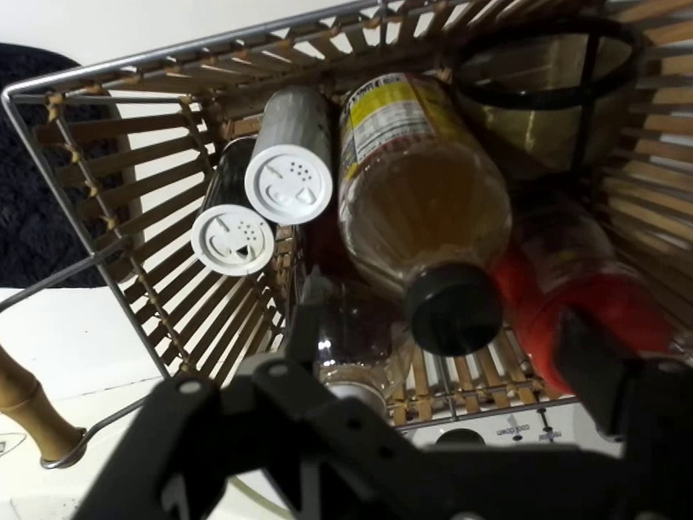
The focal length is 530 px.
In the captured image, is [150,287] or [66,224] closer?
[150,287]

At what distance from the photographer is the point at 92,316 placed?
40.9 cm

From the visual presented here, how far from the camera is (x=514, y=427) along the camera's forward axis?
1.195 ft

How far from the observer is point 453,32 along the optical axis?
0.943 feet

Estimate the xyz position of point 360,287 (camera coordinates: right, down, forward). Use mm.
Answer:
(6, 12, 237)

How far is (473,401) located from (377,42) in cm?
22.7

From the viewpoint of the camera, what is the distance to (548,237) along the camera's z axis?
30.3 centimetres

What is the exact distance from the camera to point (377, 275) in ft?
0.677

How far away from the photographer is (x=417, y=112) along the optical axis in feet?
0.761

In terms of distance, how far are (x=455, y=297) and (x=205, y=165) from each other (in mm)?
210

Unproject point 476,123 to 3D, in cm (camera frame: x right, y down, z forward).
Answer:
(6.4, -6.8, 26.3)

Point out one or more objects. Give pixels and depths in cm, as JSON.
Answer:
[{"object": "vinegar bottle", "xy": [425, 191], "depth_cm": 20.5}]

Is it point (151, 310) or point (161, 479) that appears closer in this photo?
point (161, 479)

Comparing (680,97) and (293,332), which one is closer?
(293,332)

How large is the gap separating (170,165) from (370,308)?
0.555 feet

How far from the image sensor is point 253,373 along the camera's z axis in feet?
0.387

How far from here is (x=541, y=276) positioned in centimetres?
28.5

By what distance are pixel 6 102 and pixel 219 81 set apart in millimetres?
100
